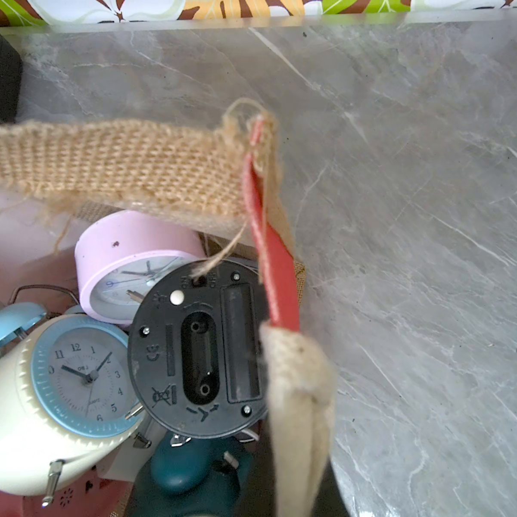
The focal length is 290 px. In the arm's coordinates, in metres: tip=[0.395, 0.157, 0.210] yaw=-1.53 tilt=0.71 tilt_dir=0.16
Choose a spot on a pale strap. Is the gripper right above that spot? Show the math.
Pale strap: at (306, 442)
Where the gripper would land: (300, 364)
Error right in the picture ≈ 0.008 m
Error up in the picture ≈ 0.000 m
Picture right, in the arm's axes = (cos(yaw), sin(yaw)) = (cos(-1.53), sin(-1.53)) = (0.041, -0.999)
Picture up, in the arm's axes = (-sin(yaw), cos(yaw)) = (0.999, 0.041)
Move = error right * picture right + error up * picture up = 0.008 * (0.041, -0.999) + 0.000 * (0.999, 0.041) = (0.000, -0.008) m
Target = tip + move = (0.395, 0.157) + (0.000, -0.008) = (0.395, 0.149) m
Distance to move = sqrt(0.000^2 + (-0.008)^2) = 0.008 m
Lined up (within 0.02 m)? 0.008 < 0.02, so yes
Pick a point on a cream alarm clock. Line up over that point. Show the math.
Cream alarm clock: at (42, 422)
Where the gripper would land: (300, 364)
Error right in the picture ≈ -0.119 m
Error up in the picture ≈ -0.014 m
Picture right, in the arm's axes = (cos(yaw), sin(yaw)) = (cos(-1.53), sin(-1.53)) = (0.041, -0.999)
Picture up, in the arm's axes = (-sin(yaw), cos(yaw)) = (0.999, 0.041)
Move = error right * picture right + error up * picture up = -0.119 * (0.041, -0.999) + (-0.014) * (0.999, 0.041) = (-0.019, 0.118) m
Target = tip + move = (0.395, 0.157) + (-0.019, 0.118) = (0.376, 0.275) m
Distance to move = sqrt((-0.019)^2 + 0.118^2) = 0.120 m
Lined up already (within 0.02 m)? 0.120 >= 0.02, so no
